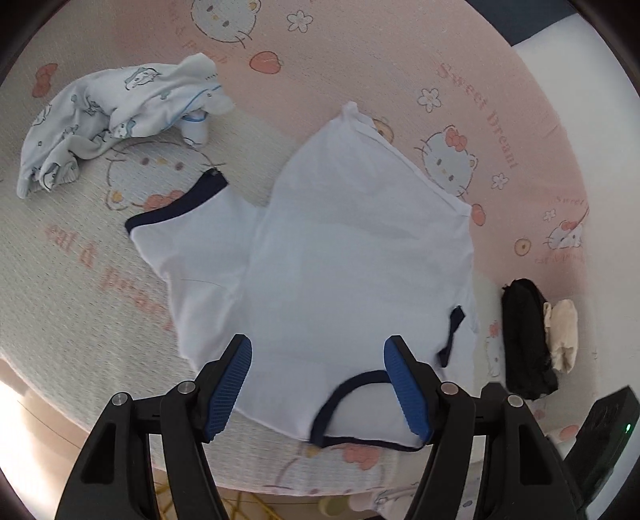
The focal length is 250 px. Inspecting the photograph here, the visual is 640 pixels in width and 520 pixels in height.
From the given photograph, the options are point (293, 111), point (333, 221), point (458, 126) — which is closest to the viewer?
point (333, 221)

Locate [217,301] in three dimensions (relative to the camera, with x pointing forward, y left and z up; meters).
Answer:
(0.188, 0.080, -0.026)

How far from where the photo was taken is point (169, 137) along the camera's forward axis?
0.213 meters

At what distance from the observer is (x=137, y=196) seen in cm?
17.7

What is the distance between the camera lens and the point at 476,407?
0.062m

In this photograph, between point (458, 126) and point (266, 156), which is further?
point (458, 126)

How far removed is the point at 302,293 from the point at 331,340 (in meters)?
0.051

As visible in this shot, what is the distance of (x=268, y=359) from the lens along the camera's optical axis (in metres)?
0.186

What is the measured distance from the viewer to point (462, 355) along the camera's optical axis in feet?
0.979

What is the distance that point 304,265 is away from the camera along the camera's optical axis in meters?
0.232

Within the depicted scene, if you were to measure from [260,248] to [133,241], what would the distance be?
4.61 inches

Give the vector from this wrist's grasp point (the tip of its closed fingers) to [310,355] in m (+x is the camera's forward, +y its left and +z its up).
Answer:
(0.074, 0.005, -0.041)

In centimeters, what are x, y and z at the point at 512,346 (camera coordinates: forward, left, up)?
(38.9, -43.0, -17.0)

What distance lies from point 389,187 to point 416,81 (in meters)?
0.259

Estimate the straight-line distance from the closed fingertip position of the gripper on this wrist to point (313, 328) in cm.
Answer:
8.7

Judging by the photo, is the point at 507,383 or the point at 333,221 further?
the point at 507,383

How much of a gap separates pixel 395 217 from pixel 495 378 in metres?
0.376

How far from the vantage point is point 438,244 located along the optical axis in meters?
0.383

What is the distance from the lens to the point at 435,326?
292 mm

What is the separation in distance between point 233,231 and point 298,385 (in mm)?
149

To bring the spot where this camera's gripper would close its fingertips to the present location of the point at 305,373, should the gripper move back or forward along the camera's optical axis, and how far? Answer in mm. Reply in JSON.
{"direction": "forward", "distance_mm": 65}

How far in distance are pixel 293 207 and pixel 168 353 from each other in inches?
7.20

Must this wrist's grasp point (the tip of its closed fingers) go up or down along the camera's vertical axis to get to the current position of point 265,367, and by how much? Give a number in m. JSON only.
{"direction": "down", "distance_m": 0.044}

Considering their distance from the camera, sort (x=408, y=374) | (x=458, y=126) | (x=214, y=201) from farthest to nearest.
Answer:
(x=458, y=126) → (x=214, y=201) → (x=408, y=374)

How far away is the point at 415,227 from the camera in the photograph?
1.185 feet

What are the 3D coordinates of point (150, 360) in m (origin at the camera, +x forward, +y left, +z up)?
(0.145, 0.124, -0.069)

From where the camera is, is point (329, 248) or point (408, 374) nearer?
point (408, 374)
